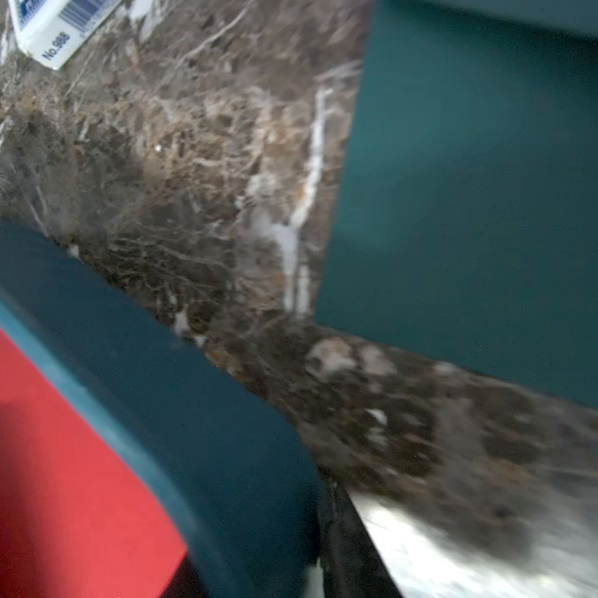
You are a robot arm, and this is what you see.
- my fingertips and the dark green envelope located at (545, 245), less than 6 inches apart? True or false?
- true
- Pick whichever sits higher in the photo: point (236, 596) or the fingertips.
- the fingertips
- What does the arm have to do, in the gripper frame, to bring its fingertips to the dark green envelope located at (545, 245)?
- right 2.7 inches, up 2.5 inches, forward 0.9 inches
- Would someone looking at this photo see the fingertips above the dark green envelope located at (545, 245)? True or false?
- false
